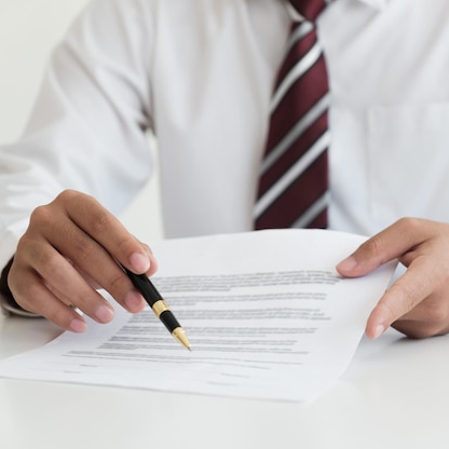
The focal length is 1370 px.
the depth at the pen?
85.7 cm.
Let me know the depth of the white paper document.
88.9 cm.
Distance of pixel (91,316) from the lens?
91.5 cm.
If I'm looking through this camera, how far away is pixel (171,274)?
96.4 cm.
200 cm: is pixel (409,331) farther than that from the camera?
No.
